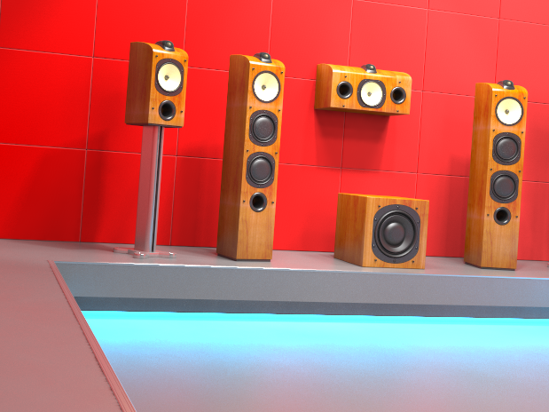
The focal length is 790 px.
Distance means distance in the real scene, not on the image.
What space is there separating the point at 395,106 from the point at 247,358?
2049 mm

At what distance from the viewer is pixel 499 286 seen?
164 inches

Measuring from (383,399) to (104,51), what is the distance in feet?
8.05

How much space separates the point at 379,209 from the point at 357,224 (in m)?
0.14

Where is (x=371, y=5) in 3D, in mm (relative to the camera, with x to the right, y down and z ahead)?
(574, -1190, 4680)

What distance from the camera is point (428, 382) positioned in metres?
2.91

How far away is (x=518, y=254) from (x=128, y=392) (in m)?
3.37

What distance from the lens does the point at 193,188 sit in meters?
4.38

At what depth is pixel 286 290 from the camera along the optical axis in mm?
3764

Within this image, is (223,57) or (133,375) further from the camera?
(223,57)

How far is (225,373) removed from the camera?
2771 millimetres

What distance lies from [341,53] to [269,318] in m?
1.69

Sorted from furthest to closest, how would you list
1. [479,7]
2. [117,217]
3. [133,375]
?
[479,7], [117,217], [133,375]

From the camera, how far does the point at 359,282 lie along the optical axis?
3.89 meters

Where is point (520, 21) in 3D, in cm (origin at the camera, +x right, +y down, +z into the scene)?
(154, -116, 504)

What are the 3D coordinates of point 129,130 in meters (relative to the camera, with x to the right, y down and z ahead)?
(-0.79, -0.41, 4.23)

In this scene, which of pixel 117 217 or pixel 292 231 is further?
pixel 292 231

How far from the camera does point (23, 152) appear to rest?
4050 mm

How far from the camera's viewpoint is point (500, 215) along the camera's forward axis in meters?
4.54

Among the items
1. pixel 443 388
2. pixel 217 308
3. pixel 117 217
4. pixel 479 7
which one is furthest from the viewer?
pixel 479 7

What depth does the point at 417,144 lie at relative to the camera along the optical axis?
485 centimetres

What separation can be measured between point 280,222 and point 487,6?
1890 mm

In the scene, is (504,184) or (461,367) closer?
(461,367)
